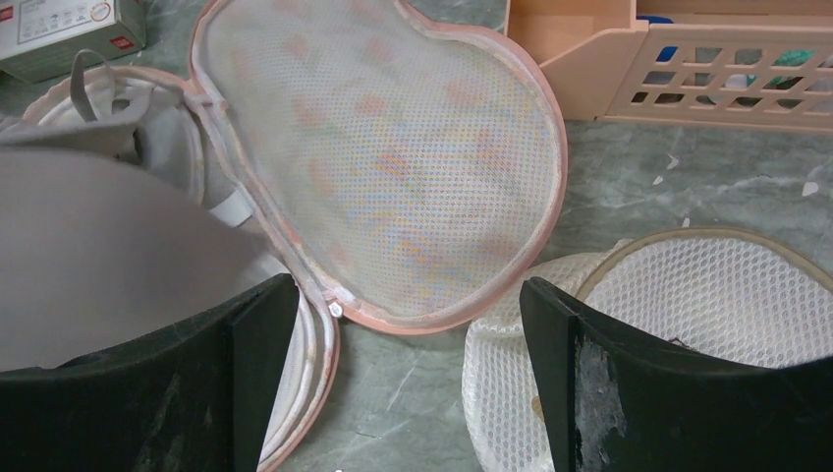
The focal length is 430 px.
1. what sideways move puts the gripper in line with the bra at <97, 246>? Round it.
left 14 cm
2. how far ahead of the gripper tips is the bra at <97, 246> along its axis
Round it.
3 cm
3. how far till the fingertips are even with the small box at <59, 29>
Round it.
25 cm
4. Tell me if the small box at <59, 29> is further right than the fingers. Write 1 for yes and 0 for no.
0
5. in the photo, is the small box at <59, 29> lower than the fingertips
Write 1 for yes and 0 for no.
0
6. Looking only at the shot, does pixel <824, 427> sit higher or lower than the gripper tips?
lower
